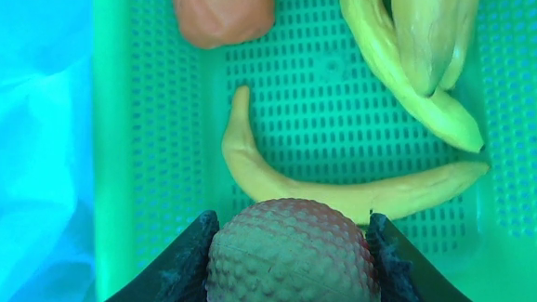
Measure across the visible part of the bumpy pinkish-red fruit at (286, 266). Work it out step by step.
Actual size: about 3.6 cm
Edge pixels: (208, 266), (373, 266)
Apparent size = 373 - 208 = 165 px
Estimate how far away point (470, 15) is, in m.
0.202
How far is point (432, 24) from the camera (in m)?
0.188
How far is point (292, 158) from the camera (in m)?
0.279
